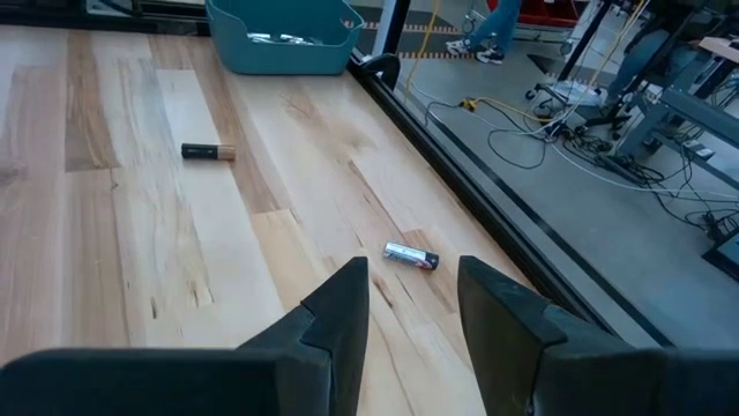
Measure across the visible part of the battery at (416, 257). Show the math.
Real span ≈ 4.9 cm
Edge pixels: (384, 248), (438, 263)
Apparent span = √((438 - 384)² + (263 - 248)²) = 56 px
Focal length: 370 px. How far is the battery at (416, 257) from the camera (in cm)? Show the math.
Distance from the camera = focal length · real span / apparent span = 370 · 4.9 / 56 = 32.4 cm
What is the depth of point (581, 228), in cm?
192.0
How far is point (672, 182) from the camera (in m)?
2.545
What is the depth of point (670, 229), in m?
2.120
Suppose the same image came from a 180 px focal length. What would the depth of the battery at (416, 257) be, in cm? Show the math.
Distance from the camera = focal length · real span / apparent span = 180 · 4.9 / 56 = 15.8 cm
